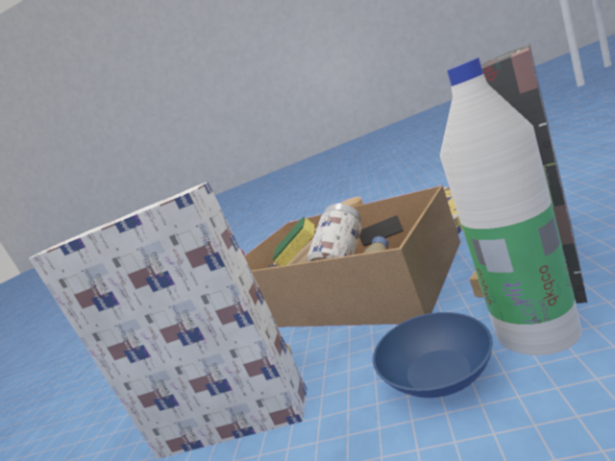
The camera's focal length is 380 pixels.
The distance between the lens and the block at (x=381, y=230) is 0.70 meters.
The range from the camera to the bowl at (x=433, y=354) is 0.47 meters.
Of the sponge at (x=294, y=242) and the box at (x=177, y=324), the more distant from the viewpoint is the sponge.
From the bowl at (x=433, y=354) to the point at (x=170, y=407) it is 0.33 meters.
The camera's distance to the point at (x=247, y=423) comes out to 0.47 meters.
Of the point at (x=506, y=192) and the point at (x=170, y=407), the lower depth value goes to the point at (x=506, y=192).
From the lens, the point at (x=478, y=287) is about 0.54 meters away.
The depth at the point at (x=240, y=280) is 0.43 meters.
